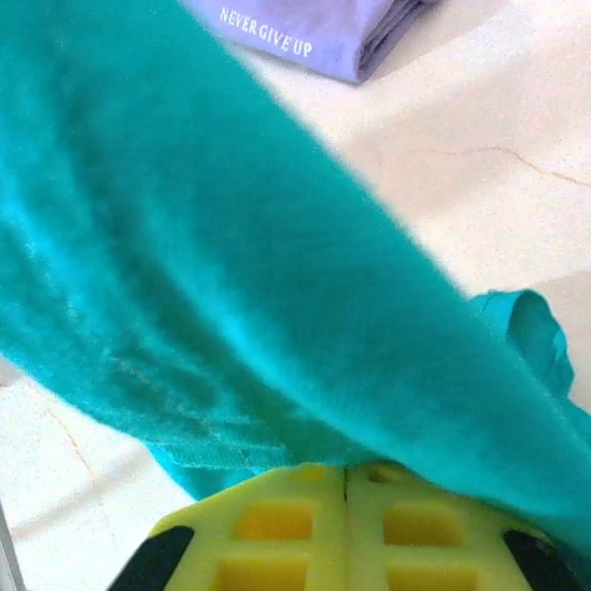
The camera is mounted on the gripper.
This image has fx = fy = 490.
Tell me how much farther the gripper must advance to line up with the lavender garment seen at <341, 37>.
Around 391 millimetres to go.
Work out how far left or right the lavender garment seen at <341, 37> is from the claw.
About 5 millimetres to the left.
